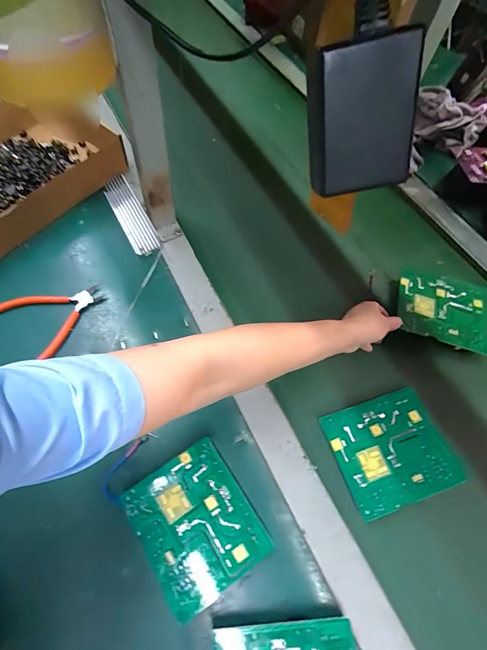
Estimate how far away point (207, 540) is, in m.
0.36
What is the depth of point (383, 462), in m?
0.40
